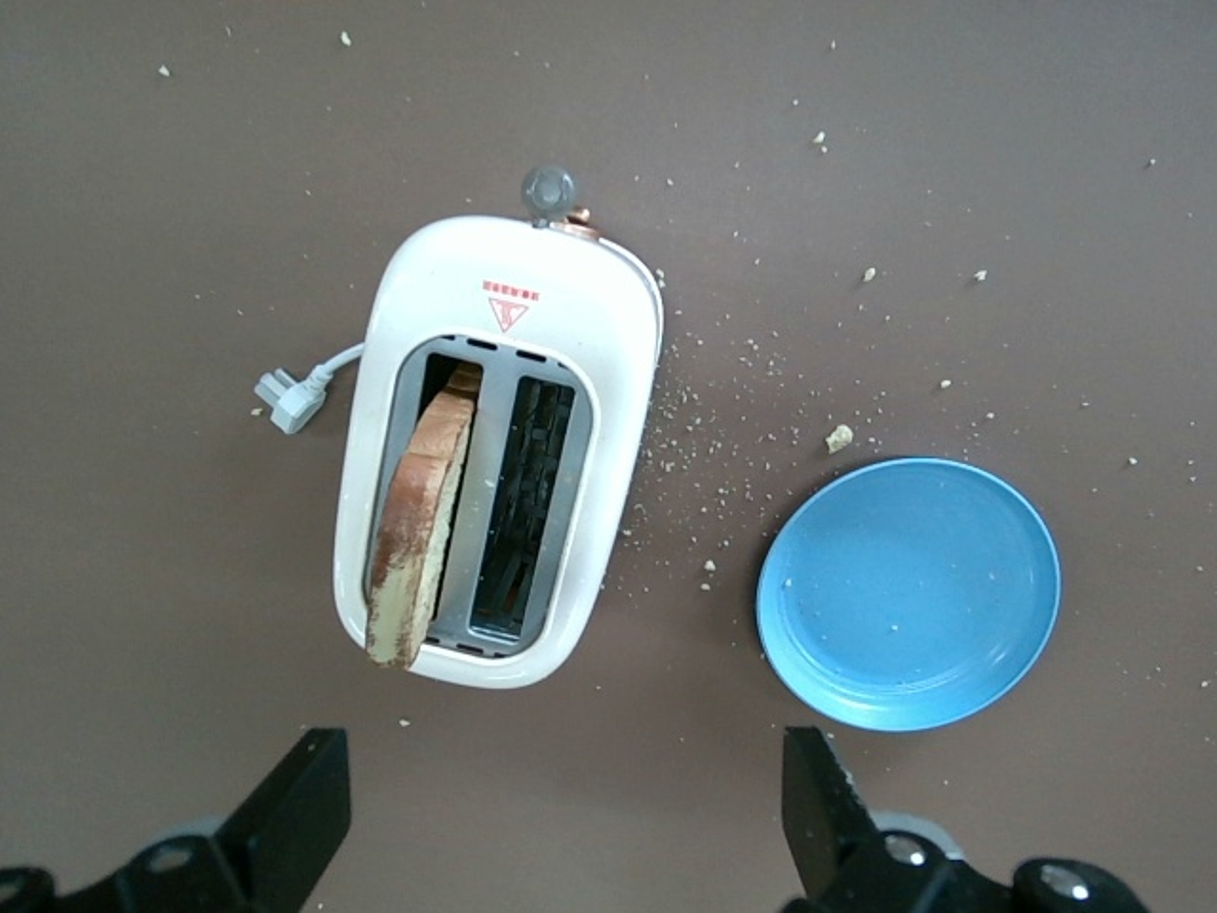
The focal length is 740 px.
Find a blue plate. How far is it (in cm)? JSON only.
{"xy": [909, 590], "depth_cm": 50.2}
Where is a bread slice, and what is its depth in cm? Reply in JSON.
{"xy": [421, 503], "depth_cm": 26.6}
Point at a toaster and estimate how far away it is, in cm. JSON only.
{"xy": [514, 341], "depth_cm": 31.2}
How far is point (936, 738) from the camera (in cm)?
53.8
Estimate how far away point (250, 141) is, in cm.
44.7
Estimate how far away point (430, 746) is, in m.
0.56
